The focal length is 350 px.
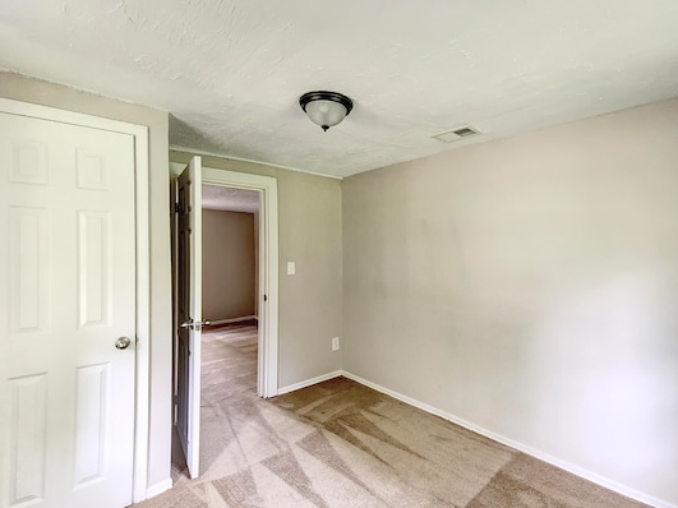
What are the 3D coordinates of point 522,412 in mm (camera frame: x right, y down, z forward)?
(1255, 1089, 2314)

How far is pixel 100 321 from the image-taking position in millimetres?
1727

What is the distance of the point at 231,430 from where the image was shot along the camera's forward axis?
101 inches

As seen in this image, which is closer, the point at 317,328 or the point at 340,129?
the point at 340,129

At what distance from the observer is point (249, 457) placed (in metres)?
2.22

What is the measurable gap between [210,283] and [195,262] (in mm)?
4718

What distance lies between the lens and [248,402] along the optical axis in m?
3.04

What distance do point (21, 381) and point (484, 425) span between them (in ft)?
9.16

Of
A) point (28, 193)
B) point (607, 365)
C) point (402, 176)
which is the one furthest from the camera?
point (402, 176)

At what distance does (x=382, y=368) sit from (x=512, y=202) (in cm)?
188

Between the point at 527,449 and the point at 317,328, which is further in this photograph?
the point at 317,328

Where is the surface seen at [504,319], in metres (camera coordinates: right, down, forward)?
(1.17, 0.47, 2.41)

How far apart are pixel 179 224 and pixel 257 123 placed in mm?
867

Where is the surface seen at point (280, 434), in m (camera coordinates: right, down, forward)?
(-0.43, 1.33, 2.50)

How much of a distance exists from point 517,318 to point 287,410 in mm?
1960

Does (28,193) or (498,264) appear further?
(498,264)

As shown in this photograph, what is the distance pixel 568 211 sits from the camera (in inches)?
84.0

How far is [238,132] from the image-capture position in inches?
91.4

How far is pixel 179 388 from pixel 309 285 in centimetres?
147

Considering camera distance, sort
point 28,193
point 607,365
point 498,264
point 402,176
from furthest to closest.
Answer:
point 402,176, point 498,264, point 607,365, point 28,193

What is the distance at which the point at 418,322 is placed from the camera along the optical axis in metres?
2.99

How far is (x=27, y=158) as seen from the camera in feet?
5.16

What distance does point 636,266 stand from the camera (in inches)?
74.0
